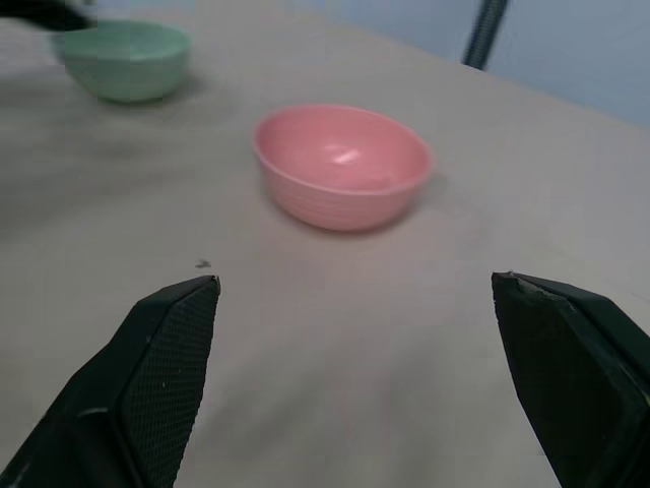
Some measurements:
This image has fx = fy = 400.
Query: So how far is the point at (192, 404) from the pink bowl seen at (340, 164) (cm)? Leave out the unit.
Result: 28.4
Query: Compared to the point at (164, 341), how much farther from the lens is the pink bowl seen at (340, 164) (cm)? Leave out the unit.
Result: 27.4
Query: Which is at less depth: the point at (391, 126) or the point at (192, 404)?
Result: point at (192, 404)
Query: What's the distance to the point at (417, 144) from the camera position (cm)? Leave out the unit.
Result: 32.2
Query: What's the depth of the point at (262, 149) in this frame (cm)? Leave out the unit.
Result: 30.0
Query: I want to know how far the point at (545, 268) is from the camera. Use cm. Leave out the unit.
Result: 30.2
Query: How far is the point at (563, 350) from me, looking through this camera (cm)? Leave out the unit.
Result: 6.9
